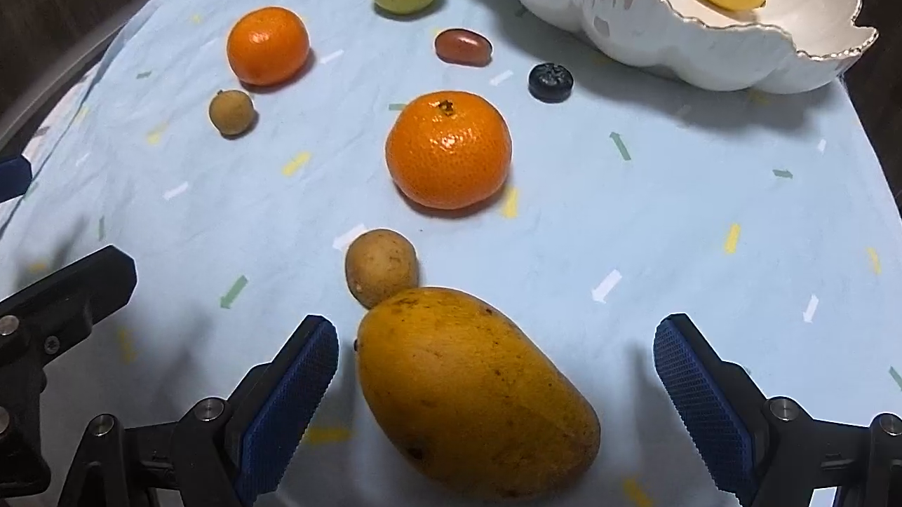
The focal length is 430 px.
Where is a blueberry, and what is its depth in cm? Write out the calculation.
Pixel: (549, 80)
Edge pixels: (529, 77), (572, 88)
Size in the image = sqrt((572 - 529)**2 + (88 - 77)**2) = 44 px
Actual size ~ 2.2 cm
Distance from the camera = focal length * actual size / size in the image = 430 * 2.2 / 44 = 21.5 cm
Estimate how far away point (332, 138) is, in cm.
18.7
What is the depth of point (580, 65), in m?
0.23
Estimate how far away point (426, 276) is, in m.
0.15
